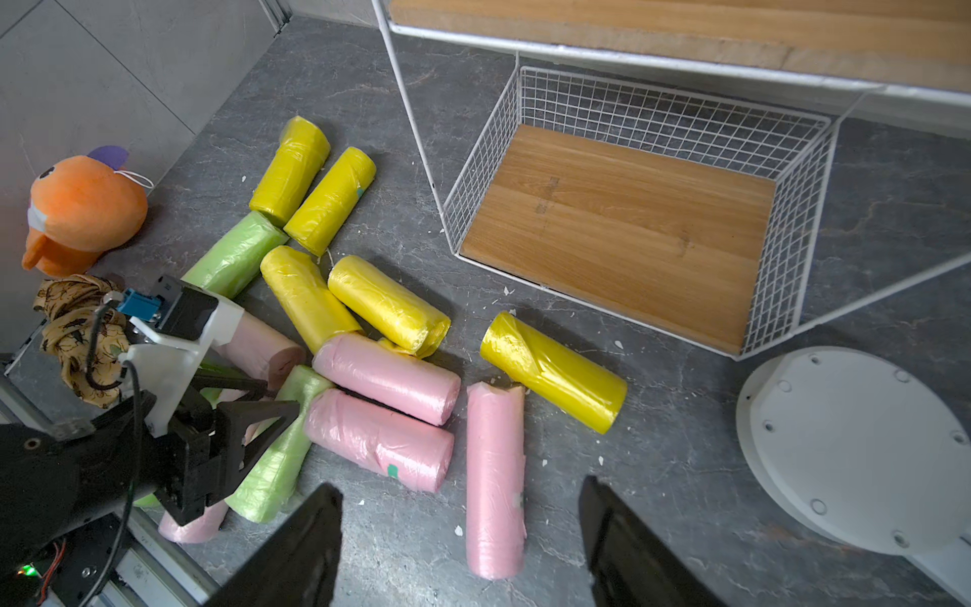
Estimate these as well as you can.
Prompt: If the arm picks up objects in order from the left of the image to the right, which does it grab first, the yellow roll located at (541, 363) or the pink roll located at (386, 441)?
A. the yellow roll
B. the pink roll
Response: B

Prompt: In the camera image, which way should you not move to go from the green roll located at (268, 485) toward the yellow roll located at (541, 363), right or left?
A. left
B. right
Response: A

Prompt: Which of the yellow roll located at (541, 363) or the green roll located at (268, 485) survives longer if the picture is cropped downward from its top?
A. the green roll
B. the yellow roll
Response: A

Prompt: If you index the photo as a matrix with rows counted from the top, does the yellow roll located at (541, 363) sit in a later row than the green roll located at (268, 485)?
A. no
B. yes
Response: A

